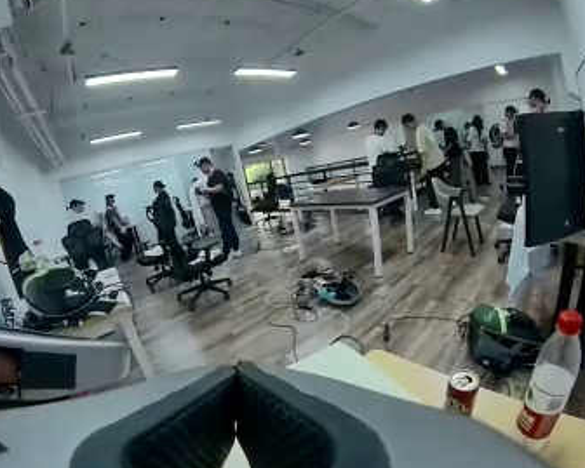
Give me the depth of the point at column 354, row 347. Around 1.67 m.
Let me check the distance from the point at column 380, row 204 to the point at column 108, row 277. roughly 2.31 m
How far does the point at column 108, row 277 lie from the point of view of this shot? The camera is 1.51 m from the point at column 108, row 277.
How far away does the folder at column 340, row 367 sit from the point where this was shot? Its depth is about 0.52 m.
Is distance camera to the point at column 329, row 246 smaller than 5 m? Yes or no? Yes
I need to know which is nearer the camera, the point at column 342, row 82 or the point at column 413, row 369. Pretty sure it's the point at column 413, row 369.
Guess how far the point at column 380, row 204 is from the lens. It's 2.40 m away.
